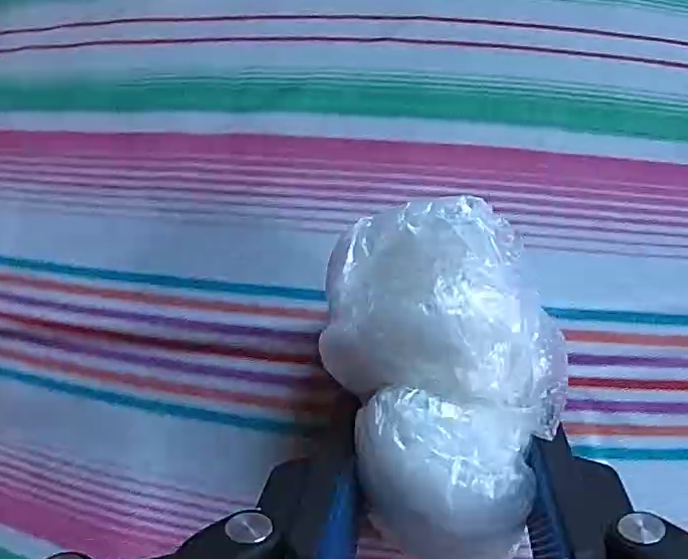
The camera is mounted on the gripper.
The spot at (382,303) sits 10 cm from the camera.
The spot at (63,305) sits 15 cm from the camera.
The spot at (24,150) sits 17 cm from the camera.
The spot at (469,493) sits 9 cm from the camera.
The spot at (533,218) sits 14 cm from the camera.
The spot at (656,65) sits 14 cm from the camera.
